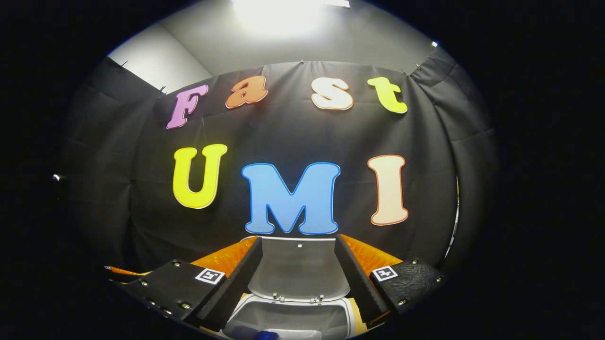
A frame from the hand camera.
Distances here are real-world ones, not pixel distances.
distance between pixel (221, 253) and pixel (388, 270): 0.13 meters
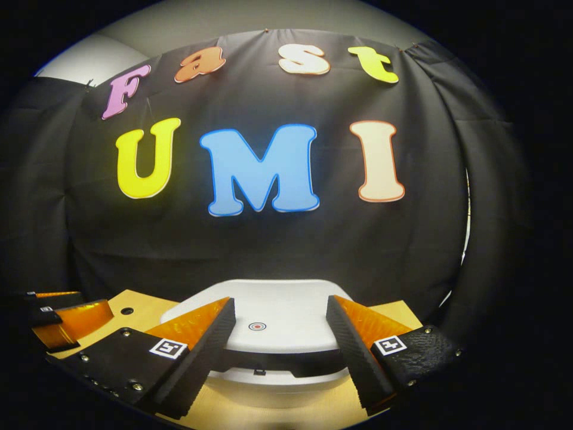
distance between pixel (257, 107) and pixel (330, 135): 0.24 meters
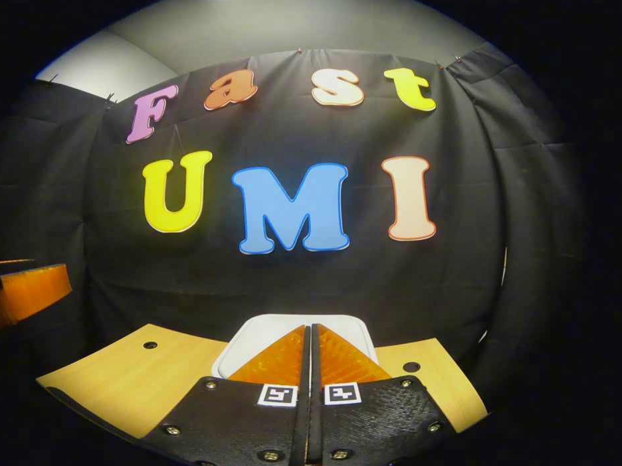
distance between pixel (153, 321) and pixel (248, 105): 1.03 meters
